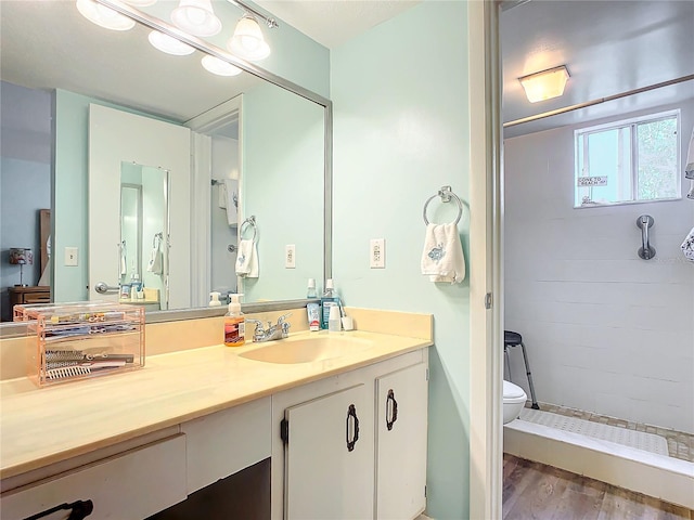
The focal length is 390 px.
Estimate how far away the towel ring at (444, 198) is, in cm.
150.3
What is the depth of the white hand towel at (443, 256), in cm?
144.7
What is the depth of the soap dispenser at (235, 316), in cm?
140.7
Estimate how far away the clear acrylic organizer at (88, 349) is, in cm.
103.1
